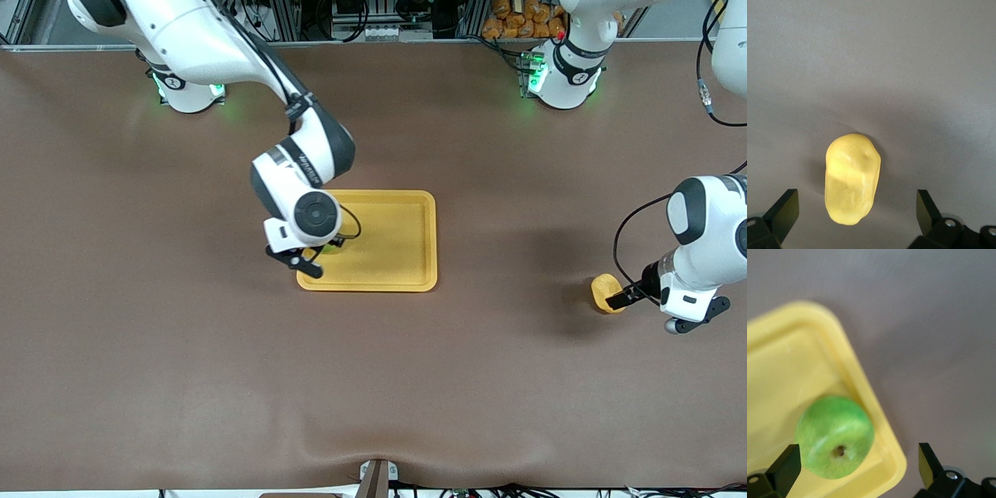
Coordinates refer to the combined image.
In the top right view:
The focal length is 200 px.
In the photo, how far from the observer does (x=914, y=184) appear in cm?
22.6

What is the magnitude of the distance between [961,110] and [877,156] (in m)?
0.101

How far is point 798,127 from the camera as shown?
0.694ft

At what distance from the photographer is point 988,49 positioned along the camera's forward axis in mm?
195

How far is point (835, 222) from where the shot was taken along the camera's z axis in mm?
237

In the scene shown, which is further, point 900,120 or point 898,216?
point 898,216

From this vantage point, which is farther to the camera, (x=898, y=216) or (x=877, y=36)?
(x=898, y=216)

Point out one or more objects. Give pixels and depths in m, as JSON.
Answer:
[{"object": "potato", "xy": [852, 178], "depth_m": 0.161}]

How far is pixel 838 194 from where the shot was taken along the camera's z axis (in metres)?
0.165

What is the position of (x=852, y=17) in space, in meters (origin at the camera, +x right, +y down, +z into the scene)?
(-0.018, -0.100, 0.189)

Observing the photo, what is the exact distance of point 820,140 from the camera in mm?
215

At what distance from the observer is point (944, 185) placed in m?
0.227

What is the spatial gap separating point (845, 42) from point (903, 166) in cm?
14.1

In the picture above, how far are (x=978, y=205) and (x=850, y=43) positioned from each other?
22.9cm

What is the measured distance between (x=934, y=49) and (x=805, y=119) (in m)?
0.147

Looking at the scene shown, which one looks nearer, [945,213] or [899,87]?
[899,87]

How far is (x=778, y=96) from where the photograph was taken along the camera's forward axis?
20.4 cm

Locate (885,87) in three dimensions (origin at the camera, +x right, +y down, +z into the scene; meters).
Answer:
(0.014, -0.037, 0.203)
